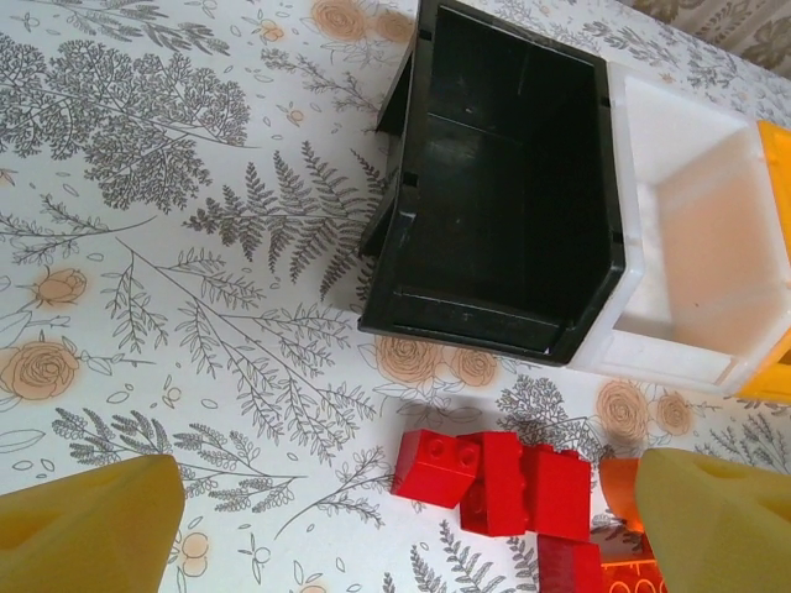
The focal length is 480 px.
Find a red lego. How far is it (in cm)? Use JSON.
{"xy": [438, 463], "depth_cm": 22.7}
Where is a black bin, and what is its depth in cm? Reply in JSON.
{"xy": [496, 237], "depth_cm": 31.3}
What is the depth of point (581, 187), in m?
0.277
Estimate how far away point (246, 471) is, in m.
0.226
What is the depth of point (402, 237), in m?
0.215
